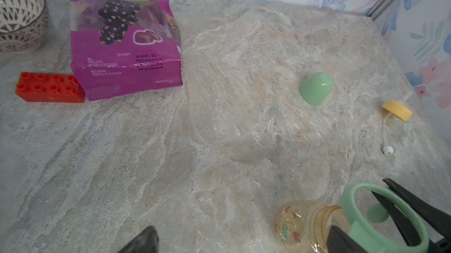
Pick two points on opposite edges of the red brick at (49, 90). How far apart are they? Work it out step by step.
True size ≈ 3.6 cm
Edge pixels: (49, 102), (51, 74)
Size in pixels = √((51 − 49)² + (102 − 74)²) = 28 px
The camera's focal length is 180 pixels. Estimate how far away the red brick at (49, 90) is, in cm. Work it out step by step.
Depth = focal length × true size / size in pixels = 180 × 3.6 / 28 = 23.1 cm
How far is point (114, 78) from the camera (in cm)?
23.8
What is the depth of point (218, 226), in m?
0.254
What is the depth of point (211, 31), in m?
0.382
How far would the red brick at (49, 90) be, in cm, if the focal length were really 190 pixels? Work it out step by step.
Depth = focal length × true size / size in pixels = 190 × 3.6 / 28 = 24.4 cm
